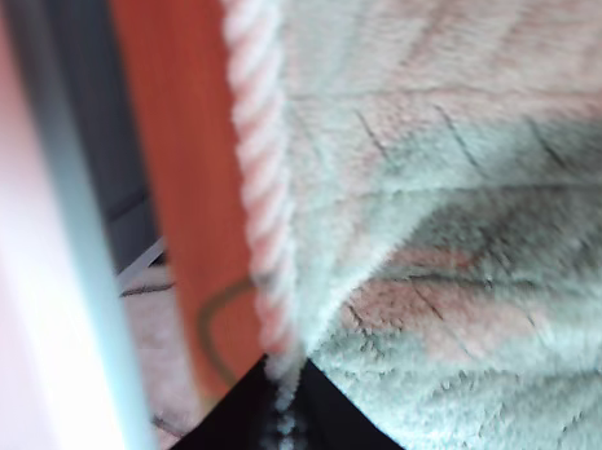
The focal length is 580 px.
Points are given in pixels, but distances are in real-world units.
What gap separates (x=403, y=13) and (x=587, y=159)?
4.9 cm

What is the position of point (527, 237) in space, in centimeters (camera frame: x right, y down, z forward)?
(5.0, 0.3, 13.3)

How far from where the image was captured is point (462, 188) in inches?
5.23

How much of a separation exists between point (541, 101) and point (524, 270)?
3.7 cm

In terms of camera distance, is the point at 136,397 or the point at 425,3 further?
the point at 136,397

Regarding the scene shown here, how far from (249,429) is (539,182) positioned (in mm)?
81

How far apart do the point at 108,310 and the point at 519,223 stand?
11.9 centimetres

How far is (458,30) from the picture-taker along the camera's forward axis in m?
0.12

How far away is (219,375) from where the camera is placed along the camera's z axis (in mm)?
162

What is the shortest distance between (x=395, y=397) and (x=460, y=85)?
3.06 inches

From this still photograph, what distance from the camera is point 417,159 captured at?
0.13 meters

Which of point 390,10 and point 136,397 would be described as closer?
point 390,10

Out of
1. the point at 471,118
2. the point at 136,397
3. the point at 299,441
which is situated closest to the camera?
the point at 299,441

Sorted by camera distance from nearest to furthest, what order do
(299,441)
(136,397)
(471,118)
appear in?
(299,441), (471,118), (136,397)

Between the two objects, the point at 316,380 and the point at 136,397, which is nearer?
the point at 316,380

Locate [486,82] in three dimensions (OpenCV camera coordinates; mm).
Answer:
(39, -30, 127)

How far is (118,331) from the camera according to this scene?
0.18 metres

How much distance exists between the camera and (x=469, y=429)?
0.15m

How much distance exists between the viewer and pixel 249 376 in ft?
0.37

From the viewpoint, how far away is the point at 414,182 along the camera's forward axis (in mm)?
135

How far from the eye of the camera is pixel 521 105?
0.13m

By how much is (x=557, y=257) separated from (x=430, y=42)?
5.5 centimetres

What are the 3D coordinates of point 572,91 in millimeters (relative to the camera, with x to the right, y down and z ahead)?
(55, -27, 123)
